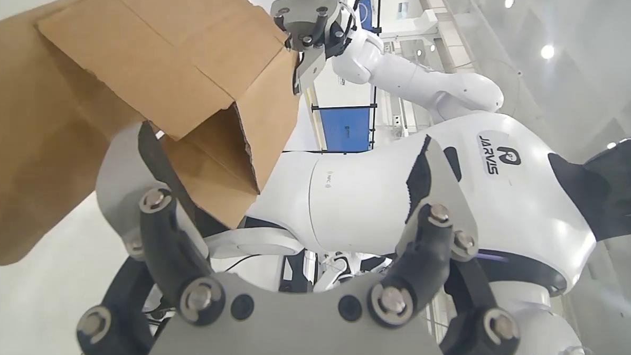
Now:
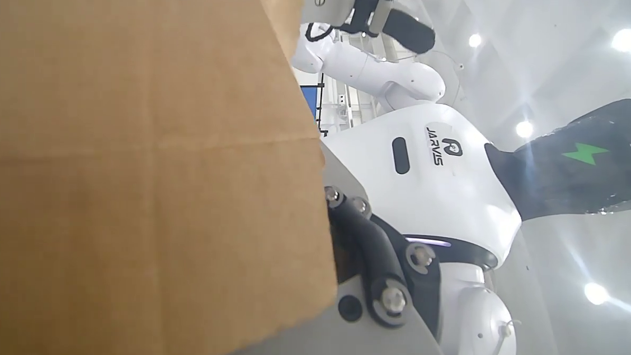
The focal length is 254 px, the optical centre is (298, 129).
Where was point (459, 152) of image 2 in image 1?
[517, 161]
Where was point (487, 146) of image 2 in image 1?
[551, 155]
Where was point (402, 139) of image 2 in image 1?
[453, 149]
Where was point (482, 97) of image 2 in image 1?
[562, 114]
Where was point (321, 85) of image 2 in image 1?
[373, 106]
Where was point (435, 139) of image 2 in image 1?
[489, 148]
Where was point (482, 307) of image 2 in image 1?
[541, 329]
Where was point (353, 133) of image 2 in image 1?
[401, 144]
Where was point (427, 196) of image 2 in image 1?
[481, 206]
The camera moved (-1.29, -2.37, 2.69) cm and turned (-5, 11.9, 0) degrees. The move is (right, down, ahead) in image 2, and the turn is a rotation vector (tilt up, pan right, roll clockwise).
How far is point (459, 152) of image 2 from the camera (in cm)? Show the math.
In image 1: (517, 161)
Lens distortion: too large to triangulate
Depth by eye ~ 39.1 cm
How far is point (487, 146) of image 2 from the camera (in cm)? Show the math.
In image 1: (551, 155)
Lens distortion: too large to triangulate
Depth by eye ~ 42.8 cm
